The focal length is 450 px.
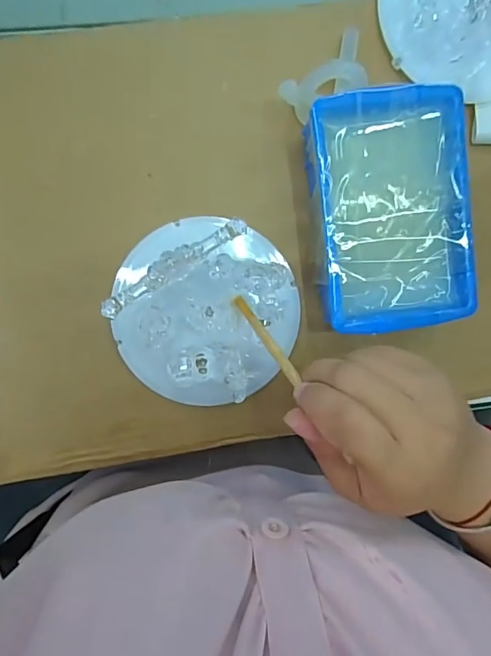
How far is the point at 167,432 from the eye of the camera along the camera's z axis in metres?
0.331

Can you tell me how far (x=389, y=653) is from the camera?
19.7cm

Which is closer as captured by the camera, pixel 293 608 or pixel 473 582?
pixel 293 608

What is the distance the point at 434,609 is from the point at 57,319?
0.288m

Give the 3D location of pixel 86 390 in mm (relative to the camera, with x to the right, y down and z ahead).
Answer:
(-115, 46, 329)

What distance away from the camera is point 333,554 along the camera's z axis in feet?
0.751

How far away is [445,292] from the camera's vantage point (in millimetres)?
299

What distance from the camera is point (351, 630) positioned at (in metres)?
0.202

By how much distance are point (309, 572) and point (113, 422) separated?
0.575ft

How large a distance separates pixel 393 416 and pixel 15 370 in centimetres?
25.8

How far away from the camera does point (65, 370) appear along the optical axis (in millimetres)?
327

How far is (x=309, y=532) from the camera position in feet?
0.786

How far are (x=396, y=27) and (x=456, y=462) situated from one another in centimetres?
29.3

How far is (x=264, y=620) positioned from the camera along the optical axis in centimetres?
20.1

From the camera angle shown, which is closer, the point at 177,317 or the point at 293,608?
the point at 293,608

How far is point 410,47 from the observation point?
12.42 inches

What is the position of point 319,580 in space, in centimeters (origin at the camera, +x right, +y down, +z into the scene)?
(3.6, 12.1, 21.8)

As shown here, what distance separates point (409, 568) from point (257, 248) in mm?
209

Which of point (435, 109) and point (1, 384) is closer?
point (435, 109)

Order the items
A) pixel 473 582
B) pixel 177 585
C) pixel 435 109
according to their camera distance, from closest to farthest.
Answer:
pixel 177 585, pixel 473 582, pixel 435 109

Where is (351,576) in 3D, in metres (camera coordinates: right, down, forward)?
(0.051, 0.120, 0.220)

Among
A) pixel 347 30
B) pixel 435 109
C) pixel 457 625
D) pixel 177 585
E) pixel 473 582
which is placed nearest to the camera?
pixel 177 585

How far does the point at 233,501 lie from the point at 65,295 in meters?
0.186
